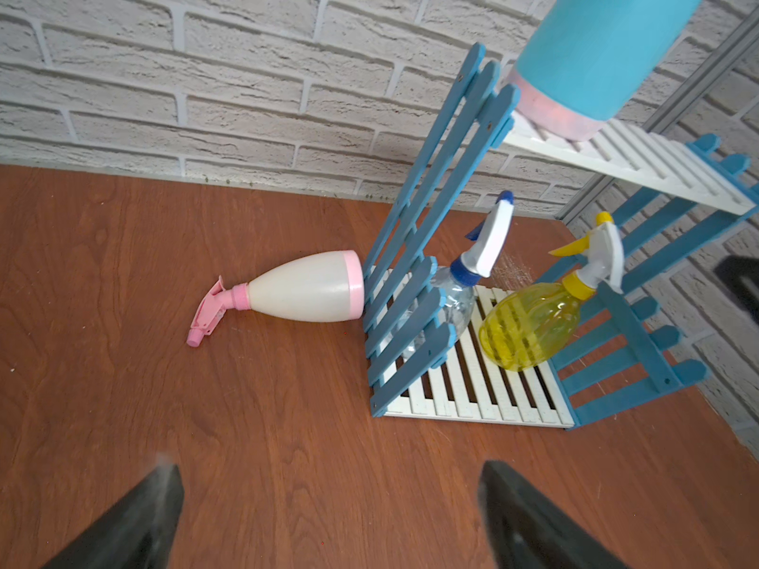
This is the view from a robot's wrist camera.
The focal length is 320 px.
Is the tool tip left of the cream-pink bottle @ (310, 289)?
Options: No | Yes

No

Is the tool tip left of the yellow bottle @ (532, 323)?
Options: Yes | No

Yes

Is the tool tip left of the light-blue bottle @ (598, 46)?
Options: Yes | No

Yes

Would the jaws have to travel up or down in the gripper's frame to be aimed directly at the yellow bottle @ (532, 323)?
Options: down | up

down

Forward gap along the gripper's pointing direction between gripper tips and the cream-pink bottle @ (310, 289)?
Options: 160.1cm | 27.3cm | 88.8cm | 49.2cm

27.3cm

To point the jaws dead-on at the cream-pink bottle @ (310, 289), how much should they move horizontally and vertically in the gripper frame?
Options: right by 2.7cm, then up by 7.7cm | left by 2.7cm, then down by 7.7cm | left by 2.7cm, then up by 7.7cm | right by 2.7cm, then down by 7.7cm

left by 2.7cm, then down by 7.7cm

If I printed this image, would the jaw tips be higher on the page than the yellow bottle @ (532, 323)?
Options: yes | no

no

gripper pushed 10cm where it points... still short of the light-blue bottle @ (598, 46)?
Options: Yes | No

Yes

